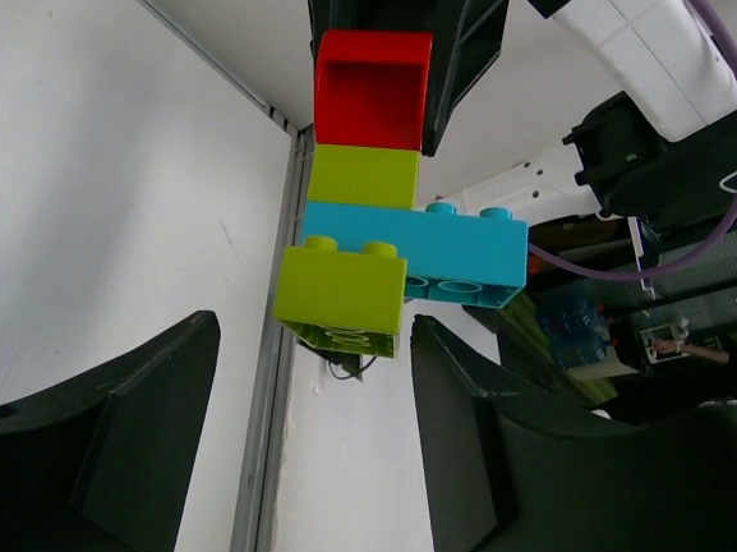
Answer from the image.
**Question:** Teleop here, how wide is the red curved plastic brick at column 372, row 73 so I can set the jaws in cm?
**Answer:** 3.2 cm

